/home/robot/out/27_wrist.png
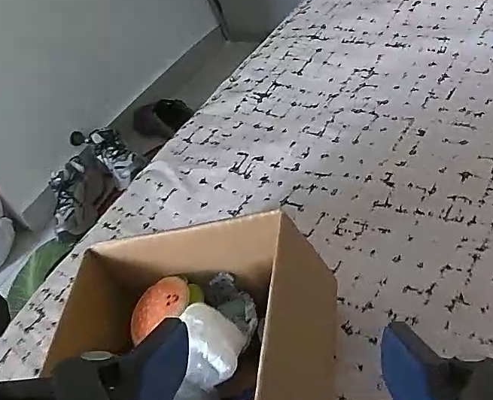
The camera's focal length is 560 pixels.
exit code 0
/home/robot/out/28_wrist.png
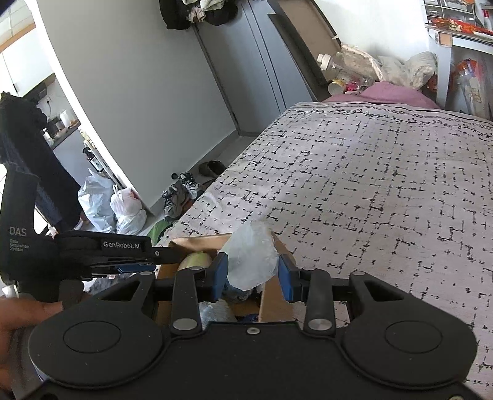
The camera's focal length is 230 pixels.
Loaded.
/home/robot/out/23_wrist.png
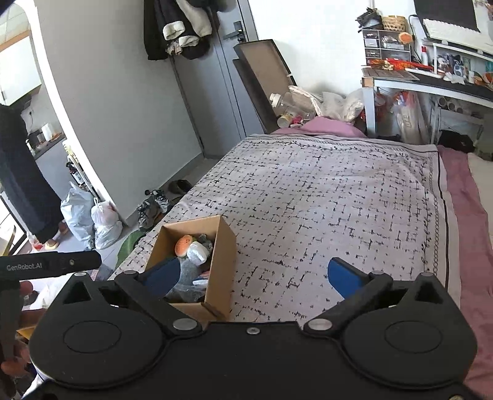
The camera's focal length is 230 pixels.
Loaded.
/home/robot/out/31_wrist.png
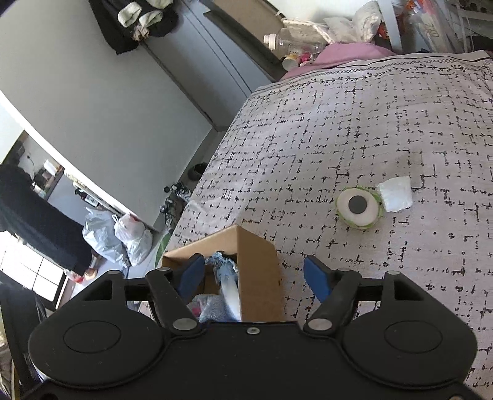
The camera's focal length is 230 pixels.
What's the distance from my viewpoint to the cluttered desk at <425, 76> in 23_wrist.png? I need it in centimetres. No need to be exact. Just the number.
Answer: 57
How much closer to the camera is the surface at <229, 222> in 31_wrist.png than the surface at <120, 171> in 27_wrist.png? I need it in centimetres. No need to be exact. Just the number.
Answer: 95
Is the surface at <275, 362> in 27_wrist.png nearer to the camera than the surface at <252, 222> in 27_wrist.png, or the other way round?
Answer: surface at <275, 362> in 27_wrist.png
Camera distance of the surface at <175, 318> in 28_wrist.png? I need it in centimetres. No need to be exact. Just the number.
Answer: 6
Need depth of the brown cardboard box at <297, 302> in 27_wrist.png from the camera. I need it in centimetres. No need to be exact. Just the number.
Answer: 30
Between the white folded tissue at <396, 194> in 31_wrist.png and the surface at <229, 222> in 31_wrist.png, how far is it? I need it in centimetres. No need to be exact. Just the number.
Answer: 29
